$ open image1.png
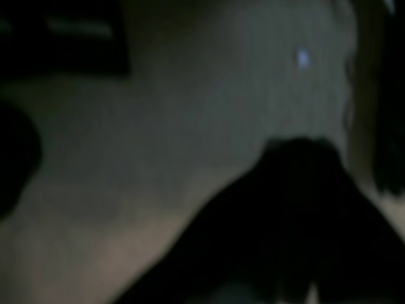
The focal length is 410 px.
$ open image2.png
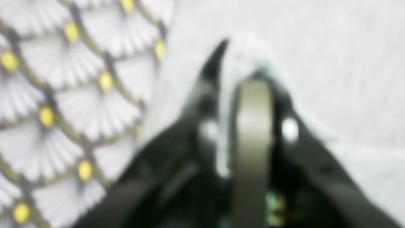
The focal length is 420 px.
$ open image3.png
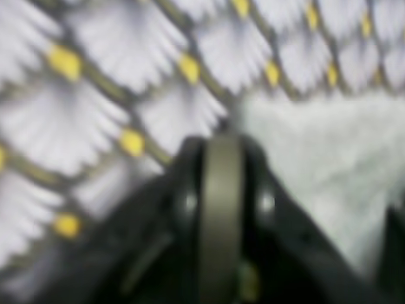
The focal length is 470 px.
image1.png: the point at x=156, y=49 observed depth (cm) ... 63.7
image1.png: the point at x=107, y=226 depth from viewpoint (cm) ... 83.1
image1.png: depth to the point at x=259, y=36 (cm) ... 59.1
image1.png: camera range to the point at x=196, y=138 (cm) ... 69.2
